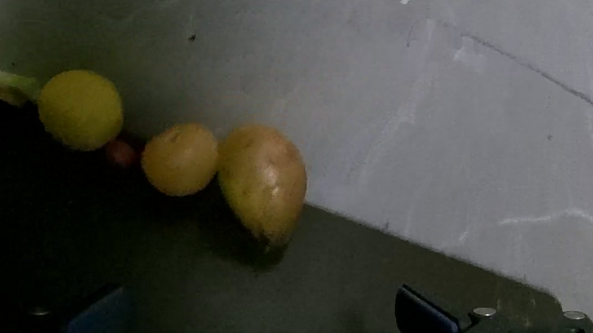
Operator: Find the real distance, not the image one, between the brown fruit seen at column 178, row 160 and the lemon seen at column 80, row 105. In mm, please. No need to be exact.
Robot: I get 69 mm.
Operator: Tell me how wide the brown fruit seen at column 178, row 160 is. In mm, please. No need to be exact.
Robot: The brown fruit seen at column 178, row 160: about 43 mm.
